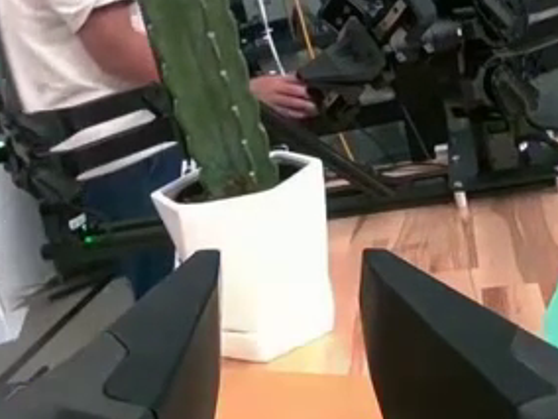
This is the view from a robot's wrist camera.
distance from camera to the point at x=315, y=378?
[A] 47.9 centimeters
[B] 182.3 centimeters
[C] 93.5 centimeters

A

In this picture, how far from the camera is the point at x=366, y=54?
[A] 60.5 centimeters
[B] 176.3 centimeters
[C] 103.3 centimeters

A

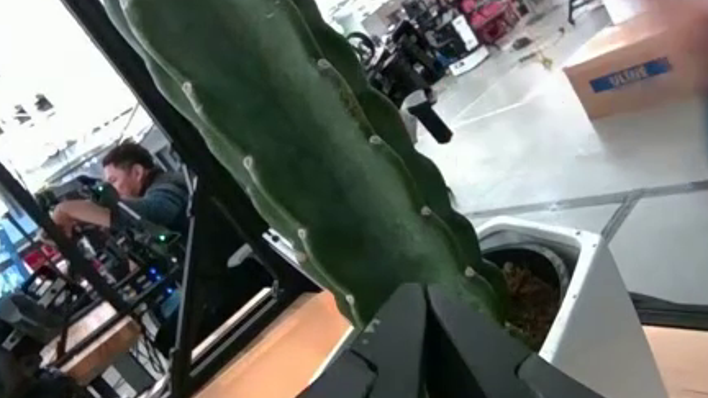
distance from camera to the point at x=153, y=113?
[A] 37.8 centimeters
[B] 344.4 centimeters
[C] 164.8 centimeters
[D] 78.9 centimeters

D

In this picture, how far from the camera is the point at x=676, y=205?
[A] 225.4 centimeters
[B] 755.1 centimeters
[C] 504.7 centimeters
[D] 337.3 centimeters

A

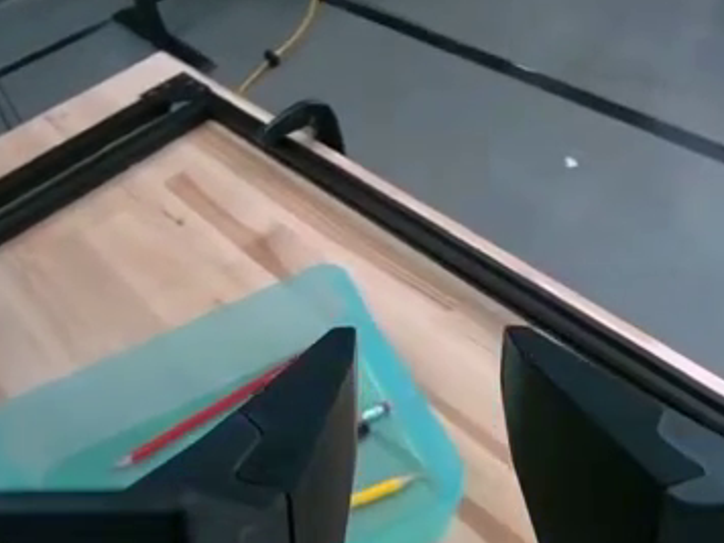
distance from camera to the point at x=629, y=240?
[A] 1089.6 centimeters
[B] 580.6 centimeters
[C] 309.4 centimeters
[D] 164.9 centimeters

D

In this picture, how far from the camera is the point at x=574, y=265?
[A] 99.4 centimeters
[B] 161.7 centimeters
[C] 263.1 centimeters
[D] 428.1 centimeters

B

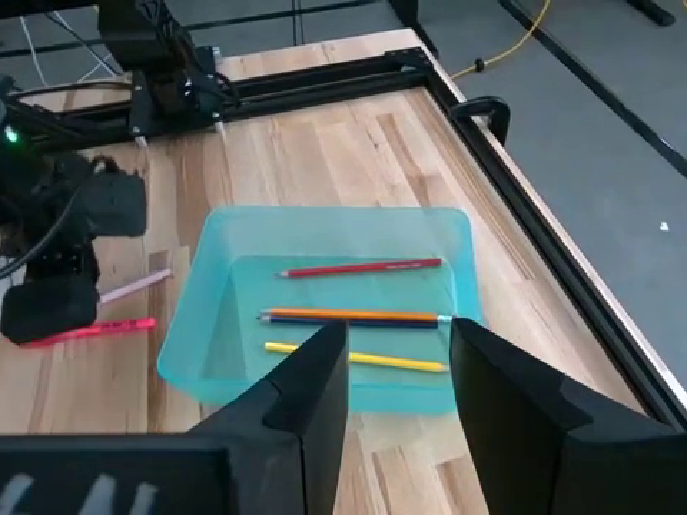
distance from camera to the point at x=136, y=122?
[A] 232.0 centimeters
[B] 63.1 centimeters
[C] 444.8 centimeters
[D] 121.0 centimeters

B

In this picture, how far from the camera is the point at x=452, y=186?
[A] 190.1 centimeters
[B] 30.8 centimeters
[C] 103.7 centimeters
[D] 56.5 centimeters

D

